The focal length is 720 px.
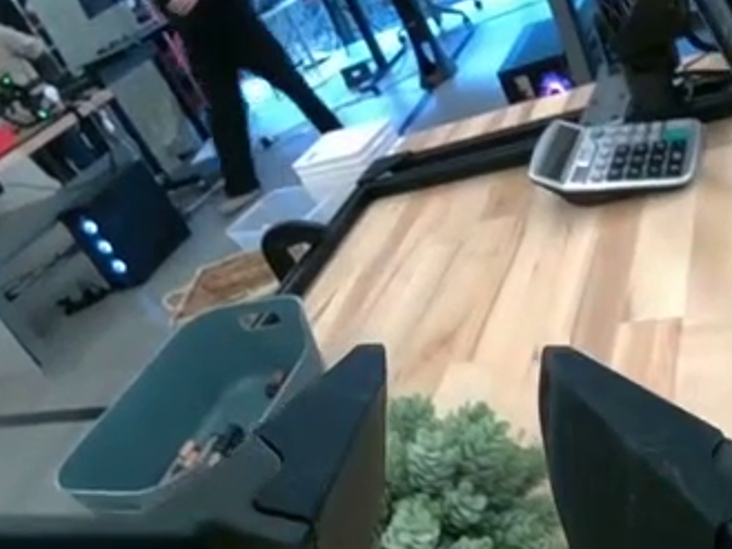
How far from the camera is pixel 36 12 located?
4.212 metres

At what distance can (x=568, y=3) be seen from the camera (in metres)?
1.980

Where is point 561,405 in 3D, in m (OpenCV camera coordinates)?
(0.026, 0.017, 0.093)

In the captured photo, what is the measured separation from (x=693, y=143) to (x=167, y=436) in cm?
53.6

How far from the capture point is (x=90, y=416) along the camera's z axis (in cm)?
285.7

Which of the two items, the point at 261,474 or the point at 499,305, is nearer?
the point at 261,474

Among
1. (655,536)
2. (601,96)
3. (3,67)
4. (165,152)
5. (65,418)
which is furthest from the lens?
(165,152)

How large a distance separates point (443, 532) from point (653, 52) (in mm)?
563

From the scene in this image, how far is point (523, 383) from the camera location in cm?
50.8

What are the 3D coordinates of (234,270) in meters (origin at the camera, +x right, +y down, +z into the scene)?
(-0.483, -0.018, 2.695)

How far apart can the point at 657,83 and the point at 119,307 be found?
3.432 m

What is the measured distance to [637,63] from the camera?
69.4 centimetres

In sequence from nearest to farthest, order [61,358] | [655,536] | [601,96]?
1. [655,536]
2. [601,96]
3. [61,358]

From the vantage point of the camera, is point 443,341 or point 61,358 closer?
point 443,341

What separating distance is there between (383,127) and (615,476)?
10.047 feet

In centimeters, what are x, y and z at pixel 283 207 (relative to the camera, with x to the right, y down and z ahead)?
(-35.8, -29.5, 318.6)

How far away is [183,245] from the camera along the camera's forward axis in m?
4.057

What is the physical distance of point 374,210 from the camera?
0.893 meters

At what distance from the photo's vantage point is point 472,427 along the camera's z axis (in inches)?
11.99

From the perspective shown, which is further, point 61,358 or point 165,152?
point 165,152

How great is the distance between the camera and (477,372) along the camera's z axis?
54.1 cm

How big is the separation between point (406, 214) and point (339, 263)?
0.325 ft
